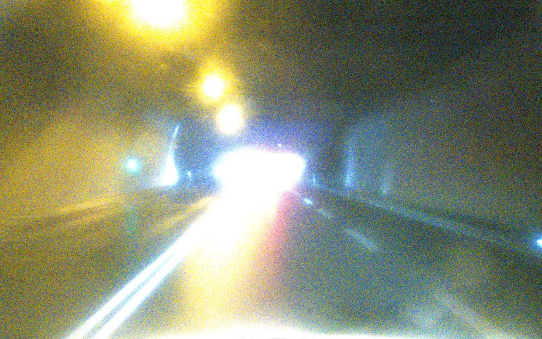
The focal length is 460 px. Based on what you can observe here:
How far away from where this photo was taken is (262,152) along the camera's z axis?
93.5 ft

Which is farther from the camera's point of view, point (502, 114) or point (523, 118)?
point (502, 114)

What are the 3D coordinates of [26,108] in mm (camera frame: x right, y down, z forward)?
(-7163, -1598, 13135)

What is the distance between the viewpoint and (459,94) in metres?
15.4

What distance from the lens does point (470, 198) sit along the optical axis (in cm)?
1510

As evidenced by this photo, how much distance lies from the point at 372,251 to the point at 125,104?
16.0 m

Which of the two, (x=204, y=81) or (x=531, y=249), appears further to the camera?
(x=204, y=81)

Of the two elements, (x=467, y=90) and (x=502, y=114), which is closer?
(x=502, y=114)

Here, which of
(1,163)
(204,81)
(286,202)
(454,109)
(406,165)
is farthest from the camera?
(286,202)

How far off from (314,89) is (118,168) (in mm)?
10158

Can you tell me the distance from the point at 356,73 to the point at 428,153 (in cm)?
522

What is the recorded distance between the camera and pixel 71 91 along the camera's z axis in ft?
51.6

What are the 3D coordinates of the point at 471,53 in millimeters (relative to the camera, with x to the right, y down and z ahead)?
(5669, -3113, 13201)

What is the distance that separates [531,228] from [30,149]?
14.0m

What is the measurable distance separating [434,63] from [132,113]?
15.1 metres

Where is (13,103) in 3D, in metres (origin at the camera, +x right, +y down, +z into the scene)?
(-7.20, -1.65, 12.54)

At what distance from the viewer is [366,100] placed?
22.4 meters

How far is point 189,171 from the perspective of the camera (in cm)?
5493

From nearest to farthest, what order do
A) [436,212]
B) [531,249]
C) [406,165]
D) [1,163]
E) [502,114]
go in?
[531,249], [1,163], [502,114], [436,212], [406,165]

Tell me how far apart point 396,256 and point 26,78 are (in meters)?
11.1

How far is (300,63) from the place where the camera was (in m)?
15.5

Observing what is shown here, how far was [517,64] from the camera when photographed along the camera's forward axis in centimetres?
1194

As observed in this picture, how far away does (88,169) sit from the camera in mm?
18057
